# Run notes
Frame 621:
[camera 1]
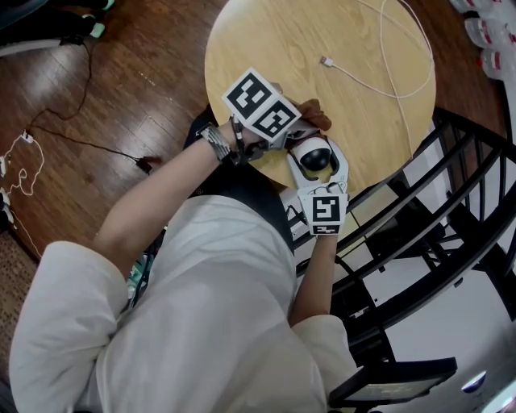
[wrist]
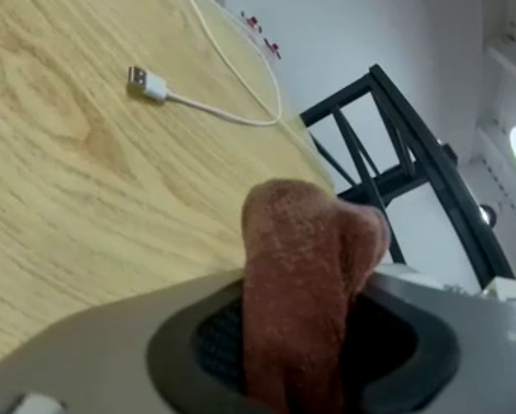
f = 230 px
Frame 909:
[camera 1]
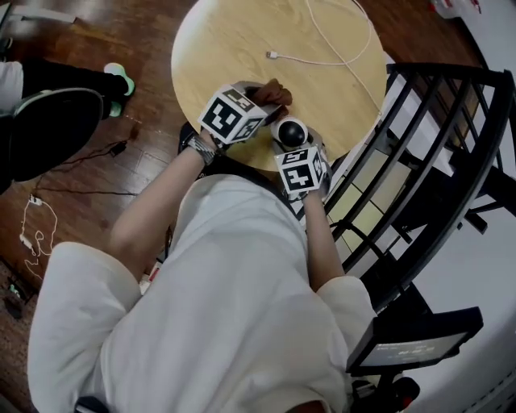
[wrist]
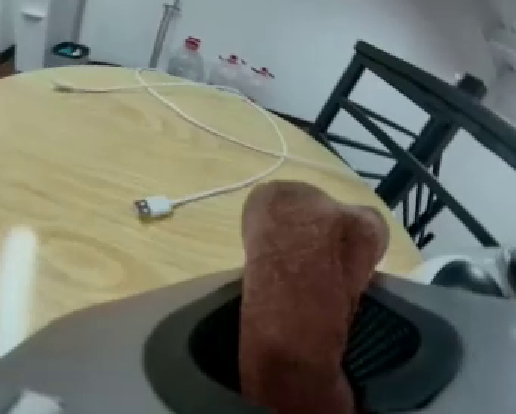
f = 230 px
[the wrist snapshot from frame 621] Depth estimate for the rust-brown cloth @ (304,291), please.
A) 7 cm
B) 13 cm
A
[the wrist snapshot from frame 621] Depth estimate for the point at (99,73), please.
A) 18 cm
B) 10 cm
B
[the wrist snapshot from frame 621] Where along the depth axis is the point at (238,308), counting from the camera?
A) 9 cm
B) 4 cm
A
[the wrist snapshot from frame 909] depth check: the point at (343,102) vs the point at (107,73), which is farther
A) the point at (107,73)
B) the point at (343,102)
B
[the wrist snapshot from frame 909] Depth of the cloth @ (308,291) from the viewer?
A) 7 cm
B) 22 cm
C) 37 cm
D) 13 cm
A
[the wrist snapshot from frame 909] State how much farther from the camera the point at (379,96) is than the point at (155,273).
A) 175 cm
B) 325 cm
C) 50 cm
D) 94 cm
A
